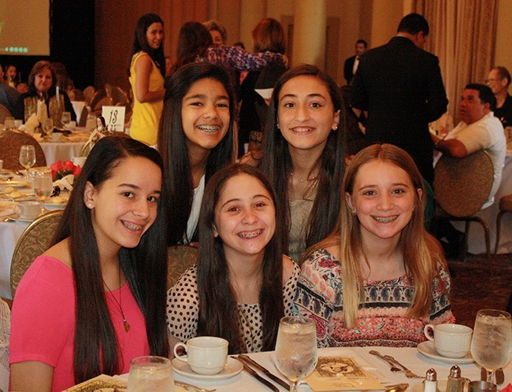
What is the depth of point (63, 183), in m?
3.973
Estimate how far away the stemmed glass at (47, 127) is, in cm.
661.1
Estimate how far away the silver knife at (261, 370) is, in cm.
182.4
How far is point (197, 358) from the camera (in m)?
1.781
